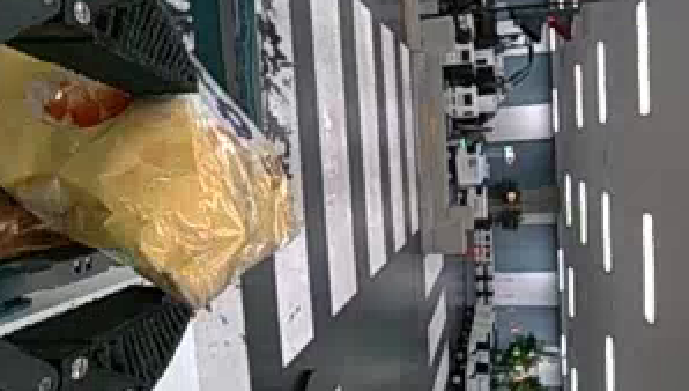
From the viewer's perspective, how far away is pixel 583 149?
367.52 inches

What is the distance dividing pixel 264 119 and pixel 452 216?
19.449ft

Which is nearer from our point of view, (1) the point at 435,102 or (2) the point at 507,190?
(1) the point at 435,102

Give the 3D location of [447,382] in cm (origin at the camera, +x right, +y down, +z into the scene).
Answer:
(172.1, 311.9, 828.7)

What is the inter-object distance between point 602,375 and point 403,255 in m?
5.247

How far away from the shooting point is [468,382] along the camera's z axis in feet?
28.109

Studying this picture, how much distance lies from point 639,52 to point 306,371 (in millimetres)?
5281

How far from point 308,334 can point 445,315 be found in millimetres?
6172

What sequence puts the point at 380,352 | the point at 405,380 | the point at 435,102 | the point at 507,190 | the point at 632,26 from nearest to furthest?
the point at 380,352
the point at 405,380
the point at 632,26
the point at 435,102
the point at 507,190

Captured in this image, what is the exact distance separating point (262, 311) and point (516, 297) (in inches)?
489.66

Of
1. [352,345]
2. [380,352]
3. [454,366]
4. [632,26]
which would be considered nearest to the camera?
[352,345]

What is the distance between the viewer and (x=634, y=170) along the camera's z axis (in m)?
6.158

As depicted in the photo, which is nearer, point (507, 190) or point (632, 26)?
point (632, 26)

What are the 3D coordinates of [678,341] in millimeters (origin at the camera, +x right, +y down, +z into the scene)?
(3280, 1433, 4758)

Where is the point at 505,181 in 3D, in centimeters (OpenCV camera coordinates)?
(429.9, -37.0, 1320.0)

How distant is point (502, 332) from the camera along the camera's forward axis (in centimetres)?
1354.9

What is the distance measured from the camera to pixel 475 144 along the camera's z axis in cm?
894.0

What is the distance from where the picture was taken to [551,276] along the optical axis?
42.807ft

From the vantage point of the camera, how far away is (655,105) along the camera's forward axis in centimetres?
523.1

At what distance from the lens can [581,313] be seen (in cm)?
997.8

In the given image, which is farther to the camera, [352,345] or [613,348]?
[613,348]

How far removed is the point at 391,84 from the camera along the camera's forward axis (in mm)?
5053

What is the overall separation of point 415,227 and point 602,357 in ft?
15.410
